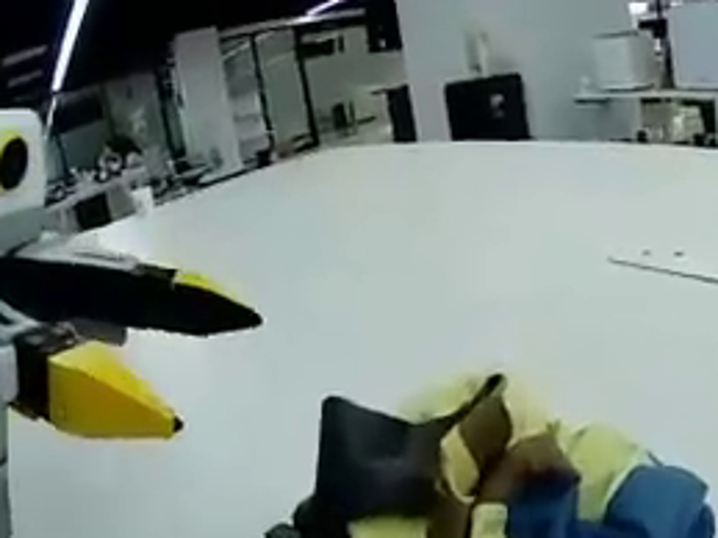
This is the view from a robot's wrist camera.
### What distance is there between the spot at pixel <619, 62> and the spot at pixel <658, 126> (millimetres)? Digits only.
674

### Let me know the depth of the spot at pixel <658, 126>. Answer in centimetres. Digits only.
276.9

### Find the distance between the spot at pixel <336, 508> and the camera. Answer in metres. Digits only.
0.225

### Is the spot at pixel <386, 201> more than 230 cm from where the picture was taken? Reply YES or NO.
NO.

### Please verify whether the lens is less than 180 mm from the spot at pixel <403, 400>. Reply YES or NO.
NO.

